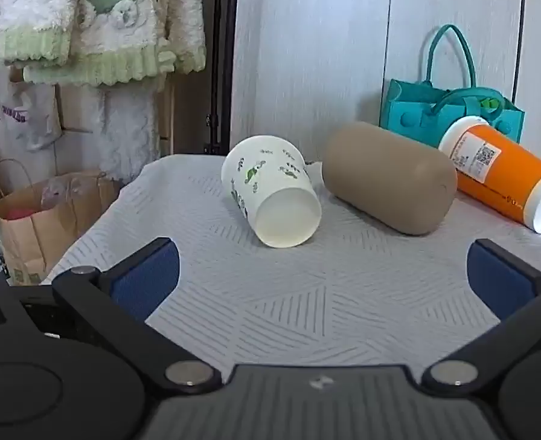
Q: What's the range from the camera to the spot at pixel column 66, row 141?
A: 120.6 cm
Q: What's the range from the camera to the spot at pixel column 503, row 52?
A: 93.5 cm
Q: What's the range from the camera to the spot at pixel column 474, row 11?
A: 89.9 cm
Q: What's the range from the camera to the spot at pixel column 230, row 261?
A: 31.4 cm
